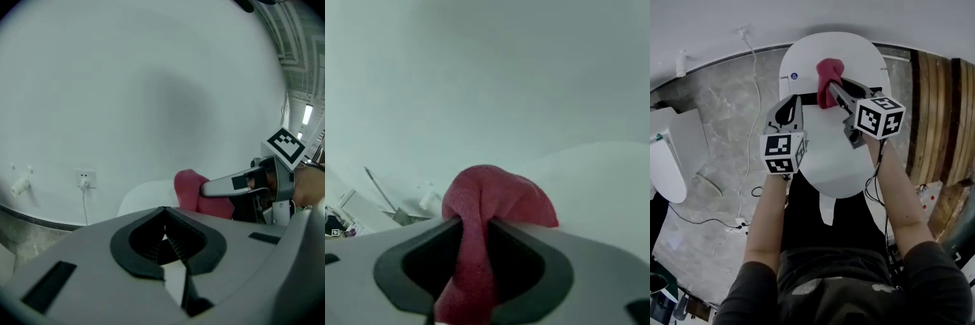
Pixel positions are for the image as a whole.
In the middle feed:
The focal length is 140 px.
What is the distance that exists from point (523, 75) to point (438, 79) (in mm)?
196

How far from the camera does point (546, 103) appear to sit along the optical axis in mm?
272

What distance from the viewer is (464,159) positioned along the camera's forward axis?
0.470 m

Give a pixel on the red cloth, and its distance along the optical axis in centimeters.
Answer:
[477, 249], 10.2 centimeters

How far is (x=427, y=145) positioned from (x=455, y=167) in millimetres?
130

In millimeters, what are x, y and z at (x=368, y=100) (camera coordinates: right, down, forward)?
(-442, -226, 406)

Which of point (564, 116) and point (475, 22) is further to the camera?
point (564, 116)

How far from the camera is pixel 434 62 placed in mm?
268

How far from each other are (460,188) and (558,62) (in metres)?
0.267

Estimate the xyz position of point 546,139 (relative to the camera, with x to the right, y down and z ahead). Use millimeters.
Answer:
(141, -53, 329)

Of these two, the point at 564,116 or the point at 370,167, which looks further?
the point at 370,167

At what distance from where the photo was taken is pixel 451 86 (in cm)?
30.4

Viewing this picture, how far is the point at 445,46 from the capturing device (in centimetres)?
23.9

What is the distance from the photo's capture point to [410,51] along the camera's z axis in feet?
0.845

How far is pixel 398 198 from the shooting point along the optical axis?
3.625ft

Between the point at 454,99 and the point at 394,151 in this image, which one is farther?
the point at 394,151

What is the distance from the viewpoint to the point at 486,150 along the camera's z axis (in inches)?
16.17

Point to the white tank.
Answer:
(627, 184)

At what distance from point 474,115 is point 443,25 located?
0.214 meters
